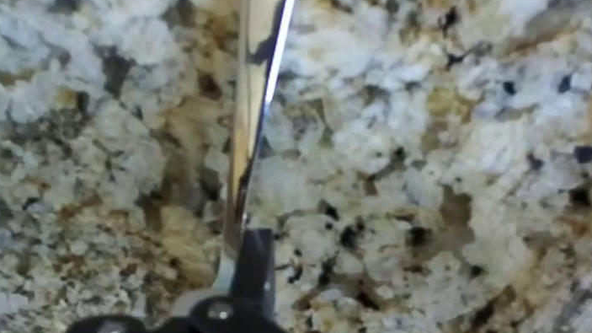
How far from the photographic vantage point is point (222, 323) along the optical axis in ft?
0.366

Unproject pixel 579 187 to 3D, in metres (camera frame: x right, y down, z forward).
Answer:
(0.079, 0.006, 0.168)

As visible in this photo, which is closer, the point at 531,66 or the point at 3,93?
the point at 531,66

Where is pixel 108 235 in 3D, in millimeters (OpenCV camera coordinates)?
(-58, 22, 193)

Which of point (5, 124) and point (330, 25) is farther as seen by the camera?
point (5, 124)

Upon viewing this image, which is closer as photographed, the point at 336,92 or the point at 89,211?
the point at 336,92

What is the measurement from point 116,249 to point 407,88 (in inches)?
4.00

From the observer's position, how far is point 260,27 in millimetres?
167

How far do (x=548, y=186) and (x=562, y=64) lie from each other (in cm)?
3.3

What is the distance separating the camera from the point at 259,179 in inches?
7.11

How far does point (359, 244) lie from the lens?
0.597 feet

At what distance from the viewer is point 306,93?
171 millimetres

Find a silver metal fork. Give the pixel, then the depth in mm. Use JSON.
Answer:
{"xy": [264, 34], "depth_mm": 167}

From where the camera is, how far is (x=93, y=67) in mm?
178

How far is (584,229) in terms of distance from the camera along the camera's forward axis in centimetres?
17.1

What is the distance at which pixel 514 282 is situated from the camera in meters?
0.178

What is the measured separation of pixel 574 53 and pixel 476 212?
0.162 feet
